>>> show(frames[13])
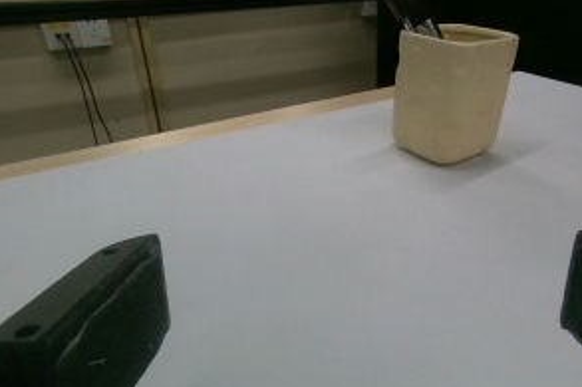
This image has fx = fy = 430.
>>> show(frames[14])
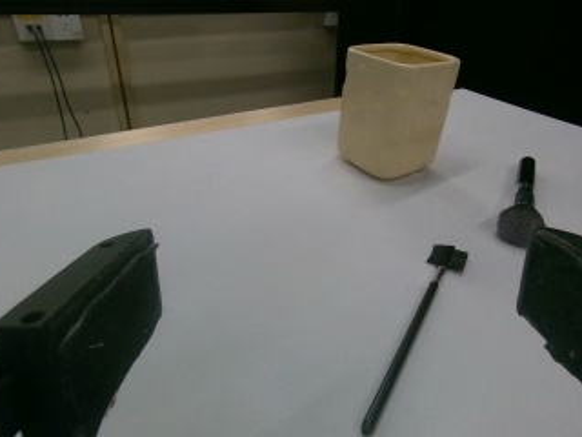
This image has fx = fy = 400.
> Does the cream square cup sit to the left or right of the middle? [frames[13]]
right
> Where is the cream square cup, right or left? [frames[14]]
right
